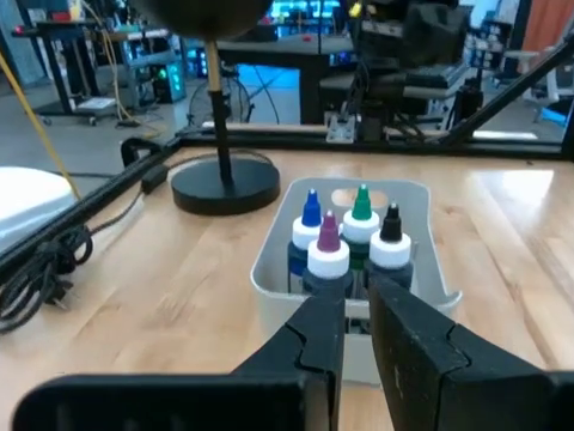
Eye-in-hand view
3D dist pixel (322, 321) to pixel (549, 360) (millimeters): 302
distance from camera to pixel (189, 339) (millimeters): 325
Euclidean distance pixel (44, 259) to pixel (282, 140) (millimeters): 465
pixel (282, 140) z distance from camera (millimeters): 740
